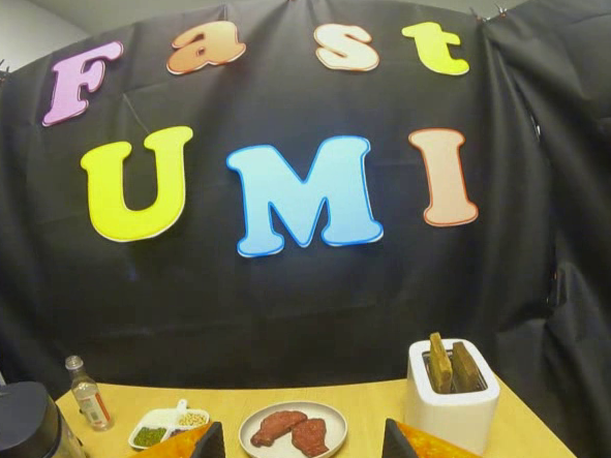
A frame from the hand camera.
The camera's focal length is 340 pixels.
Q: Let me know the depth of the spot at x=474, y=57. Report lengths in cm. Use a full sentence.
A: Along the camera's viewing axis, the spot at x=474, y=57 is 89.7 centimeters out.
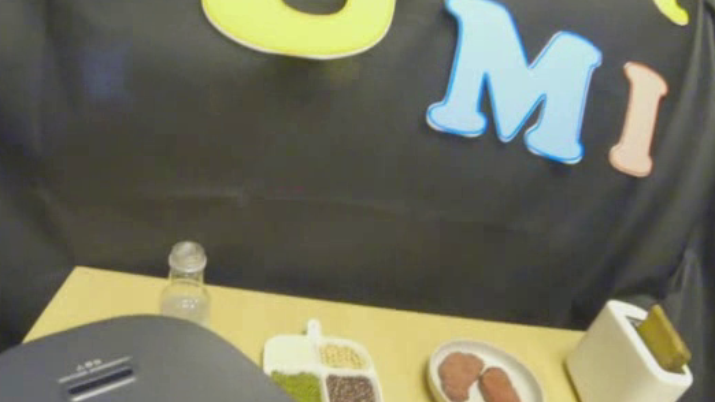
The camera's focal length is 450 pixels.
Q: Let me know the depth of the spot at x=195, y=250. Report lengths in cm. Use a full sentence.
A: Along the camera's viewing axis, the spot at x=195, y=250 is 45.9 centimeters out.
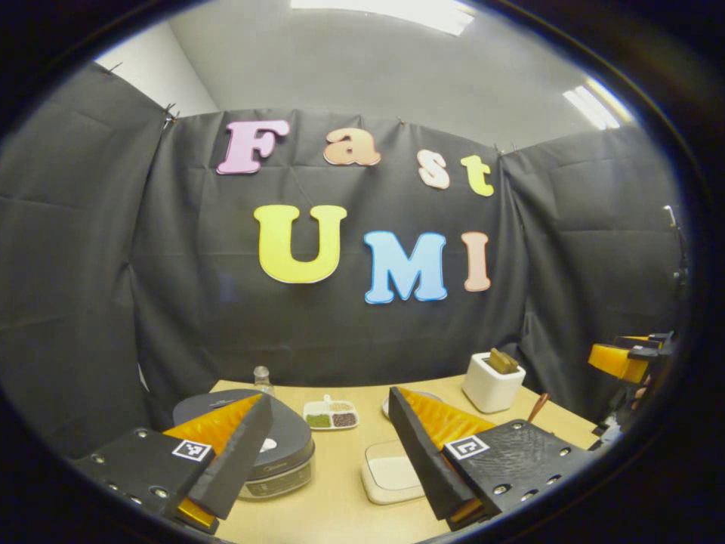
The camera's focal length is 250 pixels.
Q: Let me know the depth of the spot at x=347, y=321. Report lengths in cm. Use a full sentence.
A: Along the camera's viewing axis, the spot at x=347, y=321 is 91.1 centimeters out.
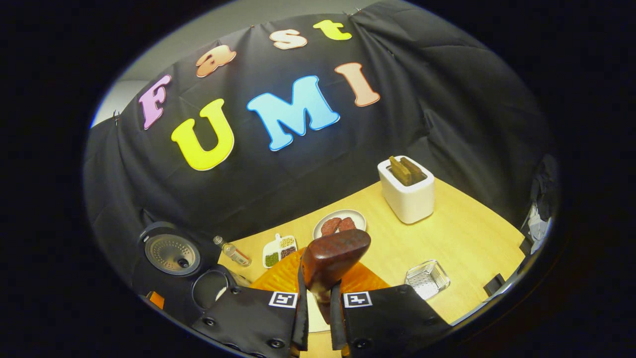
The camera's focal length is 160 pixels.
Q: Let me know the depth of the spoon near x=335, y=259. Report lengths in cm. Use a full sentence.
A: Along the camera's viewing axis, the spoon near x=335, y=259 is 6.9 centimeters out.
